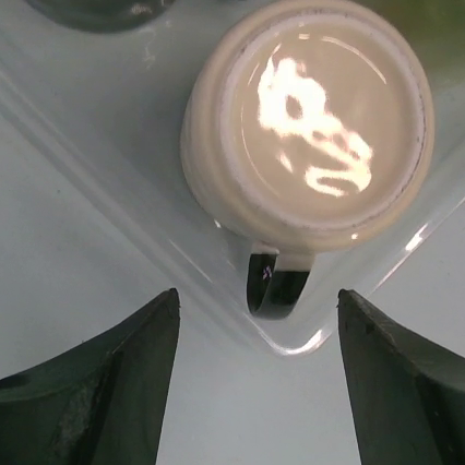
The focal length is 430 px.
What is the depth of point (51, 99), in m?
0.199
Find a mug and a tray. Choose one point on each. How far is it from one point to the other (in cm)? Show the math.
Mug: pixel (307, 141), depth: about 13.8 cm
Tray: pixel (98, 100), depth: about 20.3 cm
Offset across the image: about 10.0 cm
Depth offset = 20.3 - 13.8 = 6.5 cm
Straight-line distance = sqrt(offset across the image^2 + depth offset^2) = sqrt(10.0^2 + 6.5^2) = 11.9 cm
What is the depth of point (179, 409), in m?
0.228
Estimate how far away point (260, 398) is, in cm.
23.6
